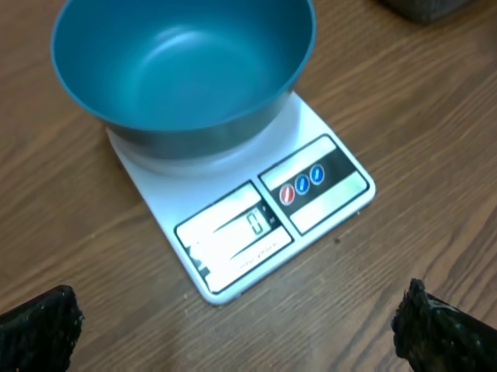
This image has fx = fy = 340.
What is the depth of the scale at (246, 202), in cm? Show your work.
Physical size ≈ 15.0 cm
Opposite edges: (159, 222), (323, 121)
Apparent size = √((323 - 159)² + (222 - 121)²) = 193 px
Depth = focal length × physical size / apparent size = 340 × 15.0 / 193 = 26.4 cm
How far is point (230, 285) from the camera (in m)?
0.227
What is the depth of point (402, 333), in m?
0.097
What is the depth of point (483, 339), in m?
0.067
